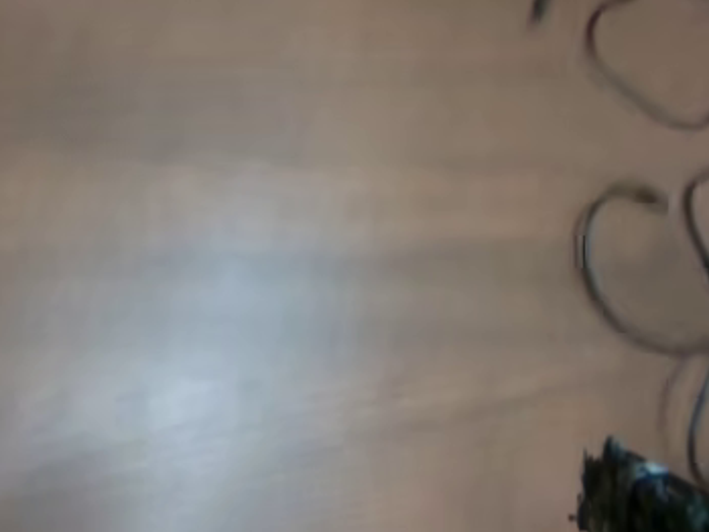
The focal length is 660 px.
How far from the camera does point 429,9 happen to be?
58.9 cm

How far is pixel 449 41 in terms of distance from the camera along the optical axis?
0.586 m

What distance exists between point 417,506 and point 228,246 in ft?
0.721

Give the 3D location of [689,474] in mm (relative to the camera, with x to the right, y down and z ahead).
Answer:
(254, 159, 539)

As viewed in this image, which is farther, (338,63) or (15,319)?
(338,63)

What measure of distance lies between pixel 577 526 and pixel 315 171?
1.046ft

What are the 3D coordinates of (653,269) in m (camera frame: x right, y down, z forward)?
(0.249, 0.002, 0.586)

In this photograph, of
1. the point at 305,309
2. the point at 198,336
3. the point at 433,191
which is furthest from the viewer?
the point at 433,191

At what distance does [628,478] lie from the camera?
93 millimetres

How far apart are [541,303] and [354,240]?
0.520ft

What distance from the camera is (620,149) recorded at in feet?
2.013

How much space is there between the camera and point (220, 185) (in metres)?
0.474

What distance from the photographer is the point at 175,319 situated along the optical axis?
43.6 cm

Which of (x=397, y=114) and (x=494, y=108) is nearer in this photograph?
(x=397, y=114)

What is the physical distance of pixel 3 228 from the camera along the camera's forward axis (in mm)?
413

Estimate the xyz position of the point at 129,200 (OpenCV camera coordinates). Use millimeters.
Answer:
(-158, -46, 448)

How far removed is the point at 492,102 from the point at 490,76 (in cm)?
2.6

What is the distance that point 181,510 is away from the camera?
1.330ft

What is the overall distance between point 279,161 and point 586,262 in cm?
26.6

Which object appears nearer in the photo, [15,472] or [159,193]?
[15,472]

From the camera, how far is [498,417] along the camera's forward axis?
0.497 metres

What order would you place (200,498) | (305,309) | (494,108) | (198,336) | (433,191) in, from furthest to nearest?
1. (494,108)
2. (433,191)
3. (305,309)
4. (198,336)
5. (200,498)

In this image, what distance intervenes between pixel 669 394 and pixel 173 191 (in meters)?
0.417
